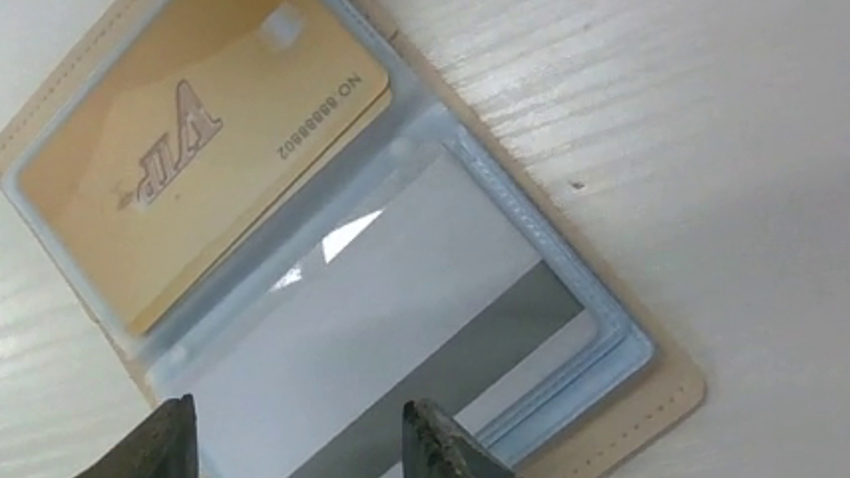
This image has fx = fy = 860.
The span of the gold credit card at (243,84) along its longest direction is 0.09 metres.
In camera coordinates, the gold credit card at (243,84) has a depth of 0.20 metres.
